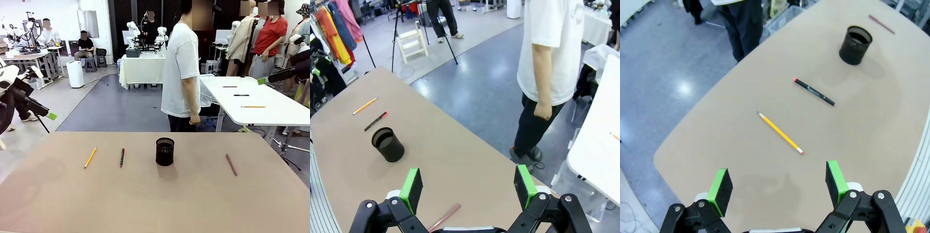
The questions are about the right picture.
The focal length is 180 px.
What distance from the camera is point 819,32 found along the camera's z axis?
0.56 metres

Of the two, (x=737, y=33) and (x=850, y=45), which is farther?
(x=737, y=33)

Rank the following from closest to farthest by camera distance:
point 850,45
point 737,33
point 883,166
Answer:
1. point 883,166
2. point 850,45
3. point 737,33

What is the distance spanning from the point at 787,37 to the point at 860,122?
363 mm

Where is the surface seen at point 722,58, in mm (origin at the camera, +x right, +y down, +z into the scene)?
(-554, -632, 1699)

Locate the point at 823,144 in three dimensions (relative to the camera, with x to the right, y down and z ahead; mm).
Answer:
(119, 63, 428)

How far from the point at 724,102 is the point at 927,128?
81.5cm

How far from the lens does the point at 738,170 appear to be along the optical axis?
1.353ft

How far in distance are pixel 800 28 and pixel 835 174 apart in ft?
1.93

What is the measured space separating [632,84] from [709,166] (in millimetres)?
2140

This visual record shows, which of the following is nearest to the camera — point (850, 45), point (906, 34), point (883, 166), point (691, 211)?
point (691, 211)

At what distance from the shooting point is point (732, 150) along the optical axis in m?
0.43

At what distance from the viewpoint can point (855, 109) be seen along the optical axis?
458 millimetres

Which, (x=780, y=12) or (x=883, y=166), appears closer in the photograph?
(x=883, y=166)

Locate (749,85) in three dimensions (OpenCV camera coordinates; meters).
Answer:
(-0.073, -0.097, 0.492)

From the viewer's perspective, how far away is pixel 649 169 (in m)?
1.34

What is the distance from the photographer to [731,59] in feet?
5.54

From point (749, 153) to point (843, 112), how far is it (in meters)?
0.27

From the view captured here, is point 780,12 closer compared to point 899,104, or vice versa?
point 899,104

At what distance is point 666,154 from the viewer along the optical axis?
0.43 m

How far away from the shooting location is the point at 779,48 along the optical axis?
0.54 metres

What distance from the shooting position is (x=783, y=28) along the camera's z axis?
0.57 m

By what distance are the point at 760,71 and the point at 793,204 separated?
1.237 ft
